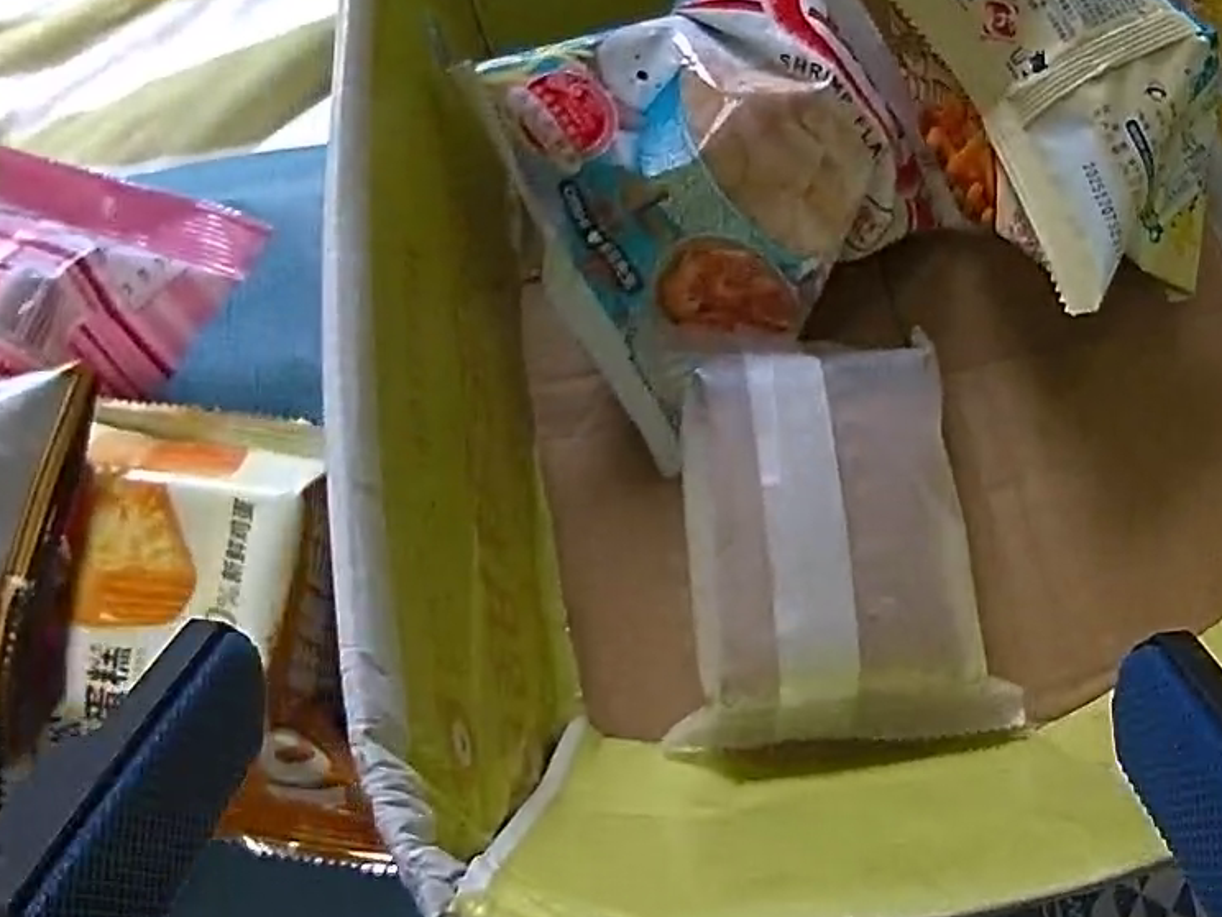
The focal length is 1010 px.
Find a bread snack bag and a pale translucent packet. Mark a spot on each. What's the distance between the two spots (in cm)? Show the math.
Bread snack bag: at (695, 198), depth ≈ 23.0 cm
Pale translucent packet: at (835, 559), depth ≈ 20.7 cm
Gap in the image plane ≈ 8.4 cm
Depth gap = 23.0 - 20.7 = 2.3 cm
Distance = √(gap in the image plane² + depth gap²) = √(8.4² + 2.3²) = 8.7 cm
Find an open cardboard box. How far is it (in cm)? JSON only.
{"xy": [794, 896], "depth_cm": 12.1}
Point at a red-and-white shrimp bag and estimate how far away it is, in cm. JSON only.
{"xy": [826, 33], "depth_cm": 23.3}
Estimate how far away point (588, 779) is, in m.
0.19
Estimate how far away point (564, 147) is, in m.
0.22
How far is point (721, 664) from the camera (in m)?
0.20
